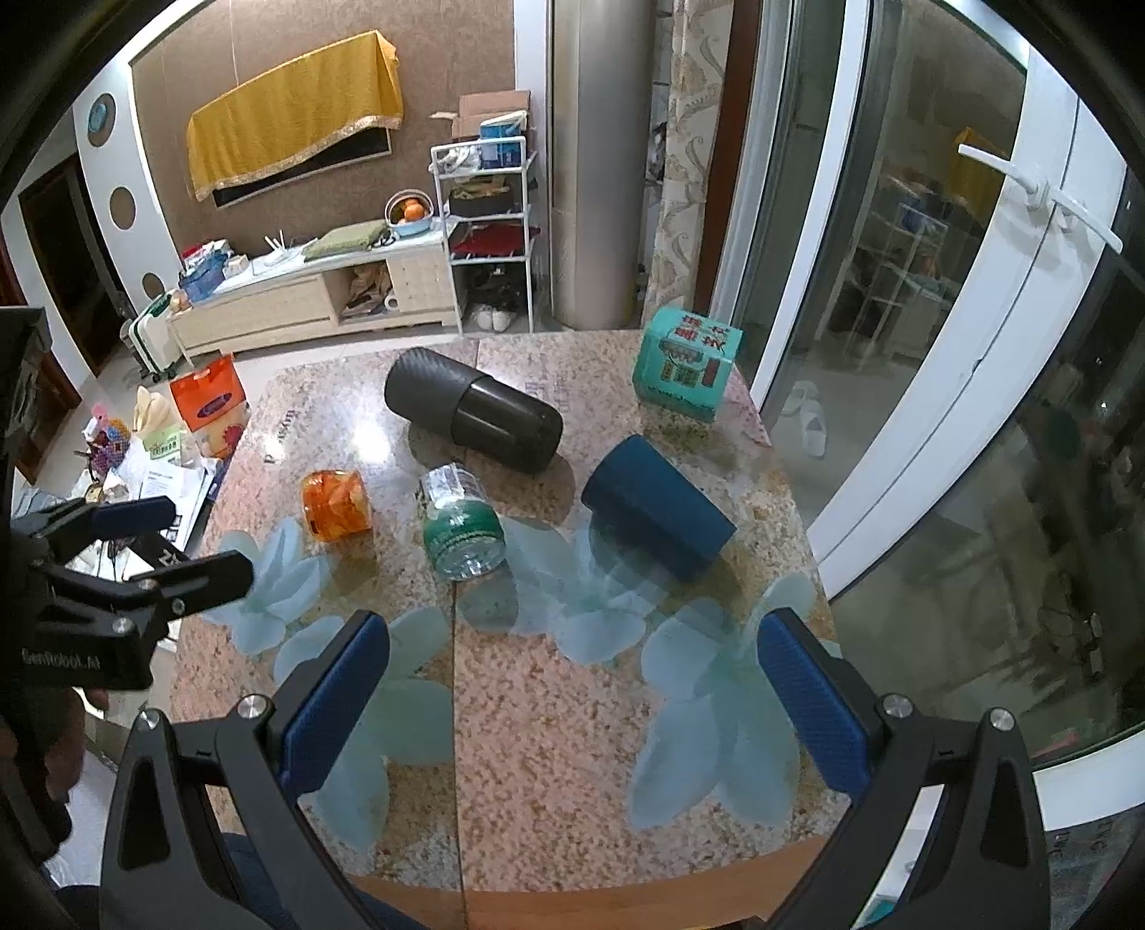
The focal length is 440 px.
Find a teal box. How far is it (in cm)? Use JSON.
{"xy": [685, 360], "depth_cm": 40.3}
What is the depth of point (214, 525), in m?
0.382
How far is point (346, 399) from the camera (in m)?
0.491
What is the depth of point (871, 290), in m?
1.493
